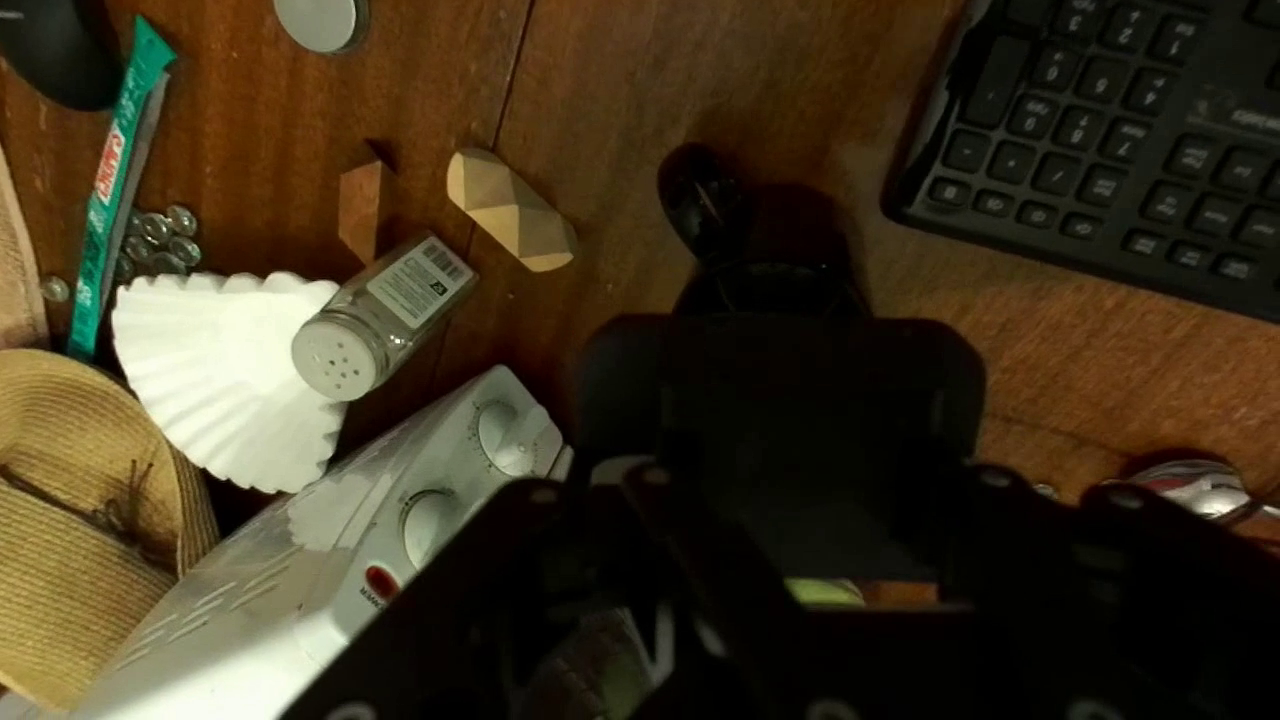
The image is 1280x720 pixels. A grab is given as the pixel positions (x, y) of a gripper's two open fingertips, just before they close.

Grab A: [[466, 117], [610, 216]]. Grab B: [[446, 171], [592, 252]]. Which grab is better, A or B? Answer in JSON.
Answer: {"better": "B", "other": "slips"}

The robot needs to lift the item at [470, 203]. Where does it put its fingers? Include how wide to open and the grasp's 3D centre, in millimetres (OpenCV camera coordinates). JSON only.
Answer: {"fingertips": [[450, 149], [582, 264]], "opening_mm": 86, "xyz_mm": [-65, -79, 375]}

